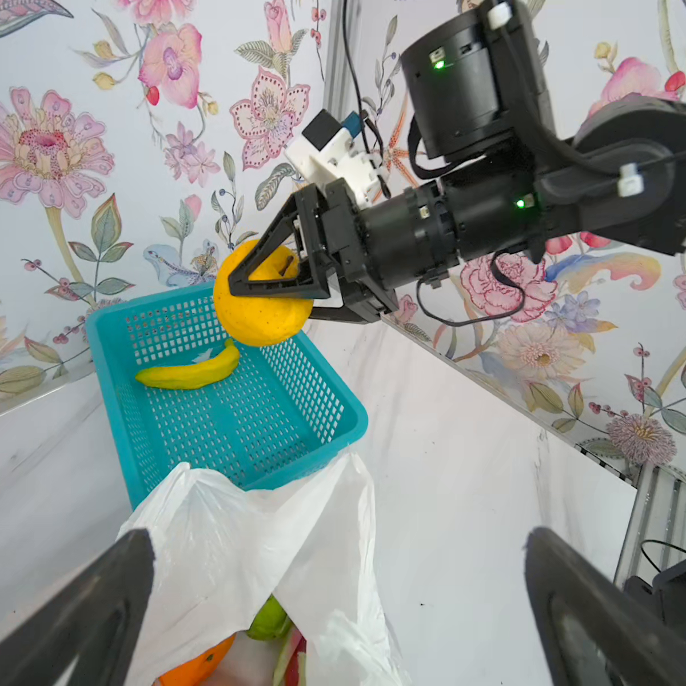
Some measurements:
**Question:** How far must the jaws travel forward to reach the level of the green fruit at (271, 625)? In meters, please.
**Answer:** About 0.14 meters, forward only.

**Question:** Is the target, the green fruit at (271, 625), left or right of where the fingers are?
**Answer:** Should be left.

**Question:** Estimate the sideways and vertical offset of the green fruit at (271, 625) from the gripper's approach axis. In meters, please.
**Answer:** It's 0.06 meters left and 0.29 meters down in the gripper's frame.

